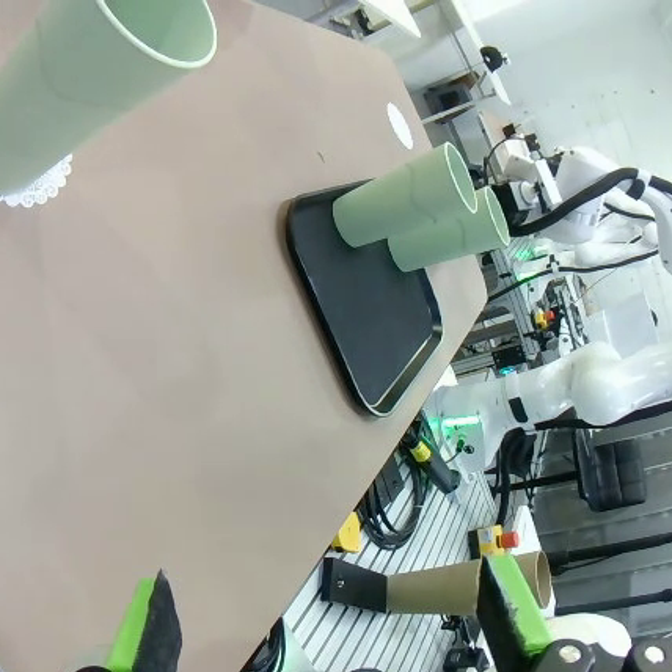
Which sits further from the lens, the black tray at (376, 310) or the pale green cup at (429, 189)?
black tray
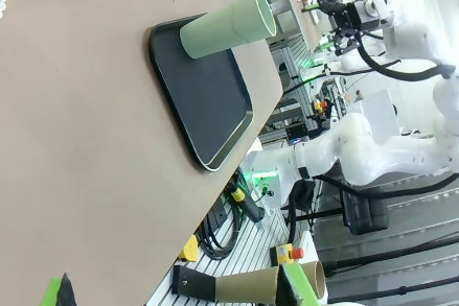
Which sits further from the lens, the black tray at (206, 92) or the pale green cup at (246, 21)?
black tray
